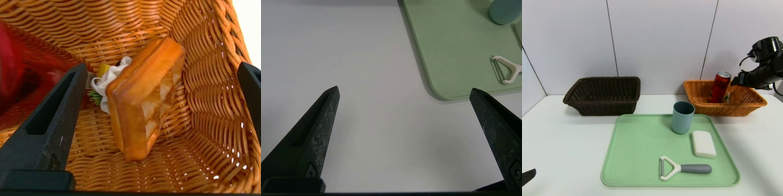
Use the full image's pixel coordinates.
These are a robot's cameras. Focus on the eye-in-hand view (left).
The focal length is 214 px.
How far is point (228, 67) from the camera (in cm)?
14.7
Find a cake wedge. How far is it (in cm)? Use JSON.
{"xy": [145, 97], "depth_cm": 16.7}
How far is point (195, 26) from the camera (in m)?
0.17
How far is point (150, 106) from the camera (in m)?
0.17
